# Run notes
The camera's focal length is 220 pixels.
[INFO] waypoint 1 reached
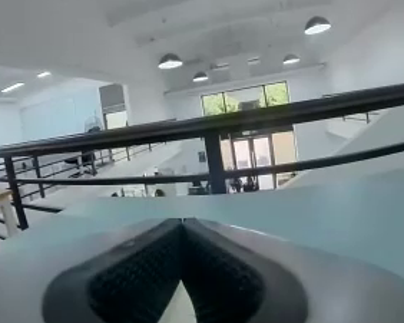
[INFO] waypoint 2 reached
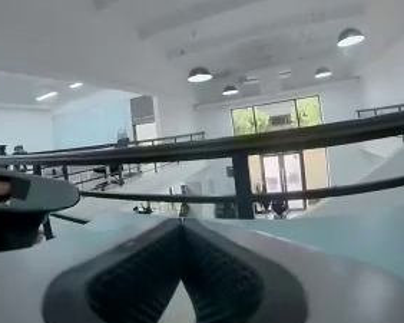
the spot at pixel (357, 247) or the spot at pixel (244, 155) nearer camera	The spot at pixel (357, 247).
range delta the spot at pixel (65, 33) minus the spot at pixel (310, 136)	2.52m.
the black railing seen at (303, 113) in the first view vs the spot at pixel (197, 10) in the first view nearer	The black railing seen at (303, 113) in the first view.
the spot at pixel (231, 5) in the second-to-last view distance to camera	4.27m.
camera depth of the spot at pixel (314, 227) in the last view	0.61m.
